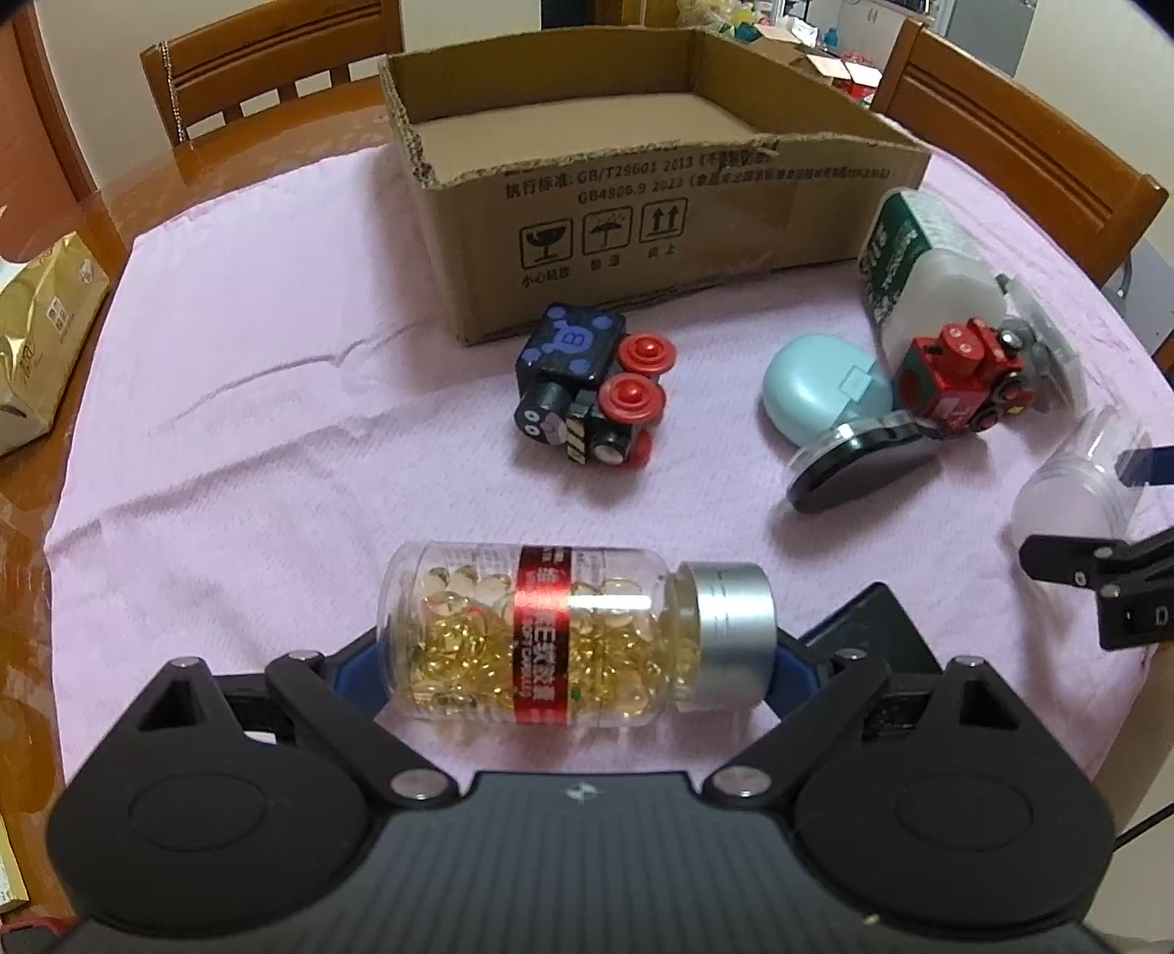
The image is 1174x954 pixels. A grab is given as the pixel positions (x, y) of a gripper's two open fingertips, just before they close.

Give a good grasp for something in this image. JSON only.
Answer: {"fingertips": [[820, 421], [901, 526]]}

